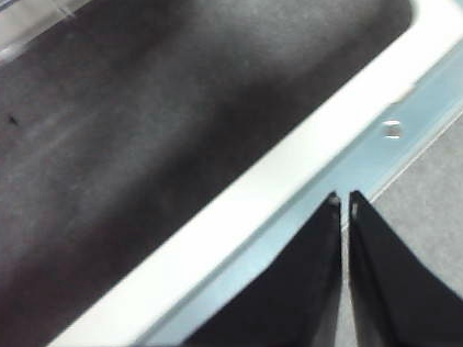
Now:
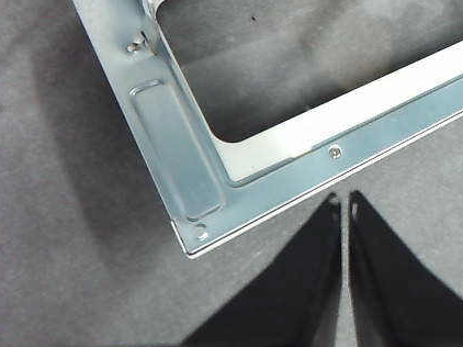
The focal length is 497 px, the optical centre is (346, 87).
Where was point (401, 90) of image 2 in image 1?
[241, 214]
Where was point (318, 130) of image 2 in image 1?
[121, 321]
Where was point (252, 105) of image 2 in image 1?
[41, 260]
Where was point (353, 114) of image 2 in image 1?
[172, 278]
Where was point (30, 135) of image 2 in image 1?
out of view
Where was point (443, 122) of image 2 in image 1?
hidden
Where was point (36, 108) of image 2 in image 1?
out of view
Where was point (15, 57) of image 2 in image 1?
out of view
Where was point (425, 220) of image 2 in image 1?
hidden
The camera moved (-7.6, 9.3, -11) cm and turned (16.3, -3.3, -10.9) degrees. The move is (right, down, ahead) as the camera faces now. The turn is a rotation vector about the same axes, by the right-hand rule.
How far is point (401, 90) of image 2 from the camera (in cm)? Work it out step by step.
Same point in image 1: (241, 214)
Lens distortion: small
With the camera's turn undone = (241, 214) rotated by (-16.3, 3.3, 10.9) degrees = (221, 354)
Disparity in y = 354 - 90 = 264 px
Pixels from centre = 354 - 87 = 267 px
Depth = (focal length * move down - pixels from centre * move ahead) / disparity = (497 * 9.3 - 267 * (-11)) / 264 = (4622.1 - (-2937)) / 264 = 7559.1 / 264 = 28.6 cm
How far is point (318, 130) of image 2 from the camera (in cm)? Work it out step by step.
Same point in image 1: (121, 321)
Lens distortion: small
With the camera's turn undone = (121, 321) rotated by (-16.3, 3.3, 10.9) degrees = (56, 458)
Disparity in y = 458 - 130 = 328 px
Pixels from centre = 458 - 87 = 371 px
Depth = (focal length * move down - pixels from centre * move ahead) / disparity = (497 * 9.3 - 371 * (-11)) / 328 = (4622.1 - (-4081)) / 328 = 8703.1 / 328 = 26.5 cm
